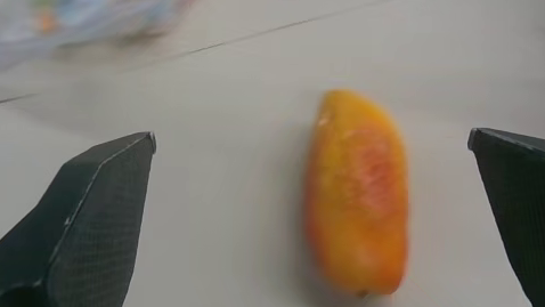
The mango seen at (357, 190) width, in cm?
5
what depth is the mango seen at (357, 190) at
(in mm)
228
